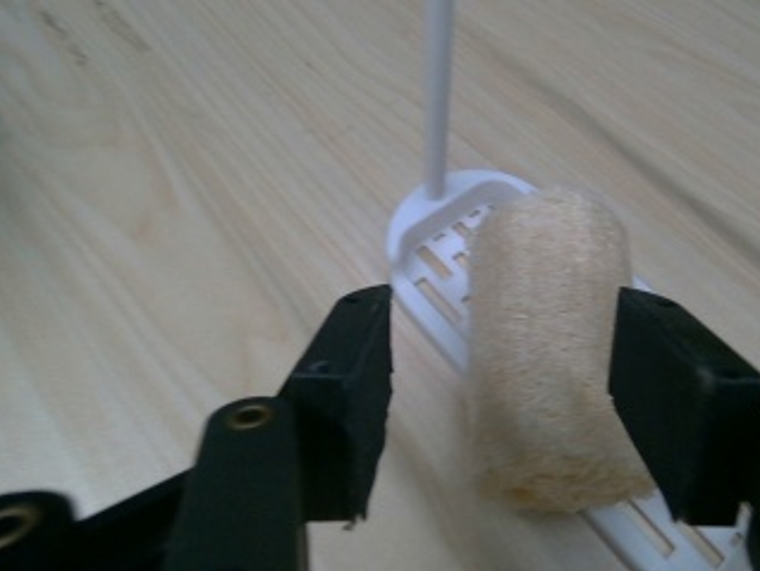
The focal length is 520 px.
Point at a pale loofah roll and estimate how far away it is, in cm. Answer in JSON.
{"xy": [558, 462], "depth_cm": 13.1}
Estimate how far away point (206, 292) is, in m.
0.187
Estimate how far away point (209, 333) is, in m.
0.179
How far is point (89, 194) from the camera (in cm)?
20.6
